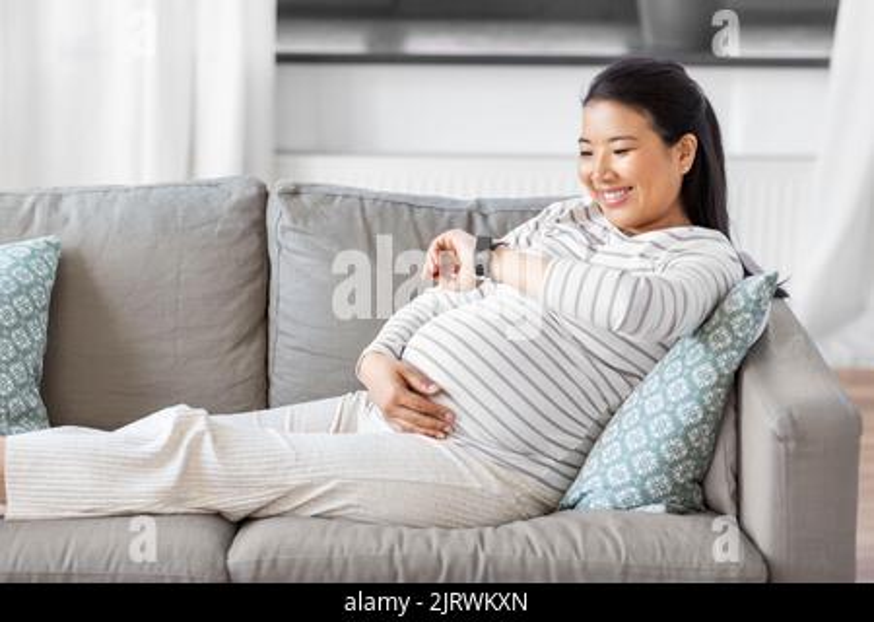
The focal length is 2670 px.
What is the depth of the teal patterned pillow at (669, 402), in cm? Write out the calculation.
Edges: (769, 271), (628, 509)
Physical size ≈ 36.0 cm
Apparent size = √((769 - 628)² + (509 - 271)²) = 277 px
Distance from the camera = focal length · physical size / apparent size = 2670 · 36.0 / 277 = 347.0 cm
